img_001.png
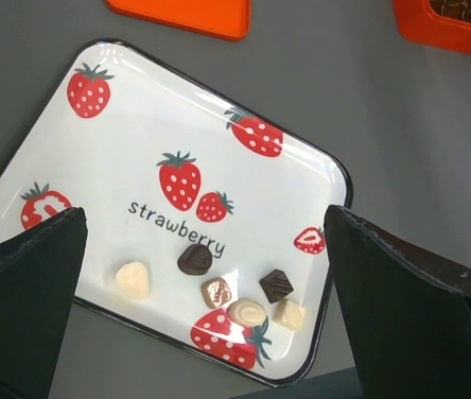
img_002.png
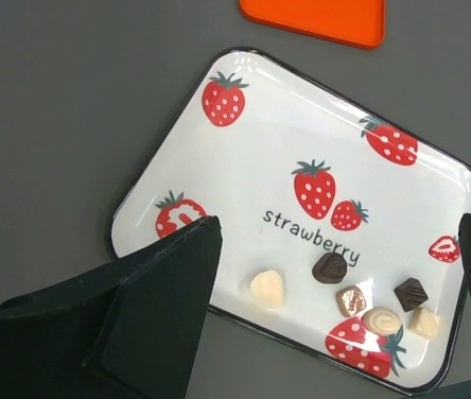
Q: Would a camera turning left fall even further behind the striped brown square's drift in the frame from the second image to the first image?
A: no
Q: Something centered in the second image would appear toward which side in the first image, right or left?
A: left
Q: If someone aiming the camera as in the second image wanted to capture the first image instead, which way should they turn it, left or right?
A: right
